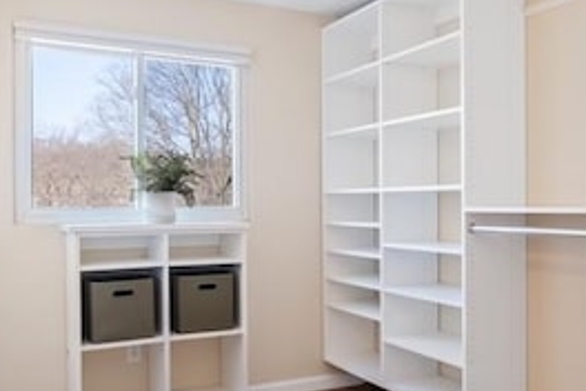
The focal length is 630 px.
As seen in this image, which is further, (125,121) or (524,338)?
(125,121)

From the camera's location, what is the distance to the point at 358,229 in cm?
401

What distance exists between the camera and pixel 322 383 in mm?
4031

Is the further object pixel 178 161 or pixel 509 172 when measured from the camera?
pixel 178 161

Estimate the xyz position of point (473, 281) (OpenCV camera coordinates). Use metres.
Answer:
(0.84, 0.39, 2.84)

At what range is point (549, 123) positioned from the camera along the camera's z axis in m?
2.83

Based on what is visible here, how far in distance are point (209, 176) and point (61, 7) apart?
4.00 feet

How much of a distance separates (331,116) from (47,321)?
6.60ft

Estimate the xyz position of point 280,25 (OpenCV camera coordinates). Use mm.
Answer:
(-66, -1069, 4004)

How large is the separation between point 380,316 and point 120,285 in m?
1.39

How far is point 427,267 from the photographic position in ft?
11.6

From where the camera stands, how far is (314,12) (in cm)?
409

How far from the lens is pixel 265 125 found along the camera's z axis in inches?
155

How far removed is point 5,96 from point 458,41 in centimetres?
229

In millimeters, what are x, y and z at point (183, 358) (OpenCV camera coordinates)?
(-623, 943, 3663)

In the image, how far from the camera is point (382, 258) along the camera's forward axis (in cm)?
345

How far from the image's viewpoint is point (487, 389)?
9.33 feet

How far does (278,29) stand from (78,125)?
1.34 m

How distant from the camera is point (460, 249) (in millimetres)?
2902

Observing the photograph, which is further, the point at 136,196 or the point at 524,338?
the point at 136,196

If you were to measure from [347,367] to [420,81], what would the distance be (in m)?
1.75
